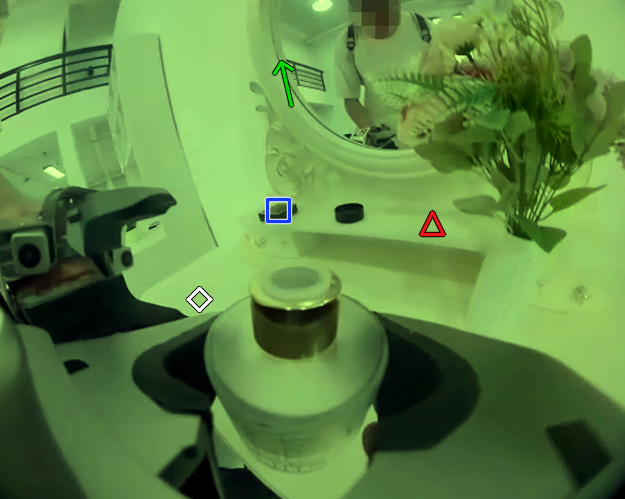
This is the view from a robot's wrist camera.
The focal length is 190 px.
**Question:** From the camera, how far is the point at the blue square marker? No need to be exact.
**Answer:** 36 cm

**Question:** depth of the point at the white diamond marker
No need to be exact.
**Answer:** 32 cm

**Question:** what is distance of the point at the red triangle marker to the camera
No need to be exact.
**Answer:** 23 cm

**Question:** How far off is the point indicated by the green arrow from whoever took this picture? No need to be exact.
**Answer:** 28 cm

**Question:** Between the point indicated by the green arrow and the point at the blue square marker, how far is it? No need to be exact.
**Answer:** 33 cm

